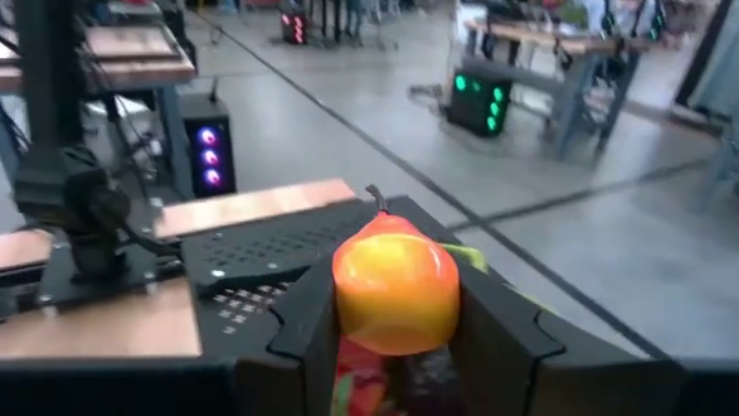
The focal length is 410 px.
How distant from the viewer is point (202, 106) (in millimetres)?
2225

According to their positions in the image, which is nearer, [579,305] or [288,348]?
[288,348]

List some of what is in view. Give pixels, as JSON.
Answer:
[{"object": "stem", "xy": [378, 198]}]

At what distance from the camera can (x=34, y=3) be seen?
358 mm

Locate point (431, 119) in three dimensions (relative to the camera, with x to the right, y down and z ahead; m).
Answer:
(0.561, -0.814, 3.771)

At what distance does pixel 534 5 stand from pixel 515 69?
59.3 cm

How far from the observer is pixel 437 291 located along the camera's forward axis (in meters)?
0.090

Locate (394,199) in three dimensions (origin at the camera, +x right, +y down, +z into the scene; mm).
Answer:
(26, -9, 432)

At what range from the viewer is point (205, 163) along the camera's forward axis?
2.185 metres

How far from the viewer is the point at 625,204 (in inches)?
102.28

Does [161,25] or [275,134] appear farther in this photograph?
[275,134]

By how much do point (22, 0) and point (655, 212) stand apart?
9.801 ft

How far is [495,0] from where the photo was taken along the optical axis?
3.664m

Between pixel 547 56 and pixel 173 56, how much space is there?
10.928ft

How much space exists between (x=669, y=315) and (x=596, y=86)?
2.149 meters

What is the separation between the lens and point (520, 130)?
3.647 meters

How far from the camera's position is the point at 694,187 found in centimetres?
287.0
